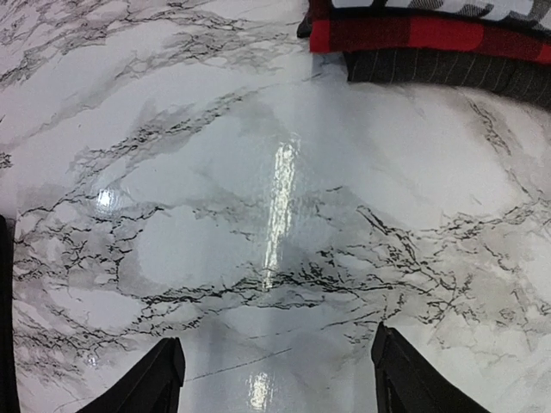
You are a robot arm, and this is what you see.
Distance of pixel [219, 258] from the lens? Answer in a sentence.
Seen from the camera, pixel [219, 258] lies at a depth of 14.9 cm.
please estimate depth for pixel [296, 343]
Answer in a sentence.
The photo places pixel [296, 343] at a depth of 13.9 cm.
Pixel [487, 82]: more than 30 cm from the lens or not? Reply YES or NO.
NO
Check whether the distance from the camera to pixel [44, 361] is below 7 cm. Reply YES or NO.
NO
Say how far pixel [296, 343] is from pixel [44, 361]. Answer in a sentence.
The distance of pixel [296, 343] from pixel [44, 361] is about 17.8 cm.
